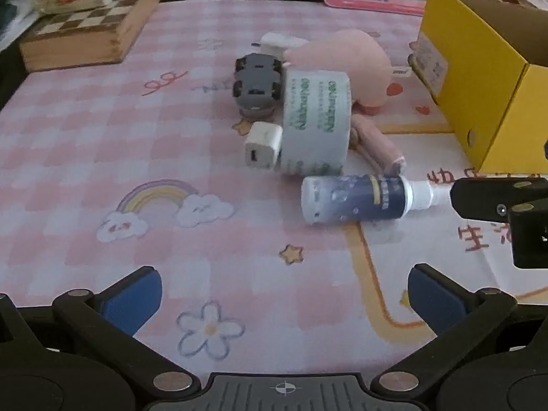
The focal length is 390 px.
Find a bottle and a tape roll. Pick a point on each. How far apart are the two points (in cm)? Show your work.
Bottle: pixel (330, 200), depth ≈ 25.9 cm
Tape roll: pixel (316, 97), depth ≈ 25.8 cm
Gap across the image ≈ 7.0 cm
Depth gap = 25.9 - 25.8 = 0.1 cm
Distance = √(gap across the image² + depth gap²) = √(7.0² + 0.1²) = 7.0 cm
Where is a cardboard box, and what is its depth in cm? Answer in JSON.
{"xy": [514, 76], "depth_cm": 26.5}
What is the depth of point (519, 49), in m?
0.458
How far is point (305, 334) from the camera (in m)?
0.217
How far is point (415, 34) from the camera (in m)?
0.562
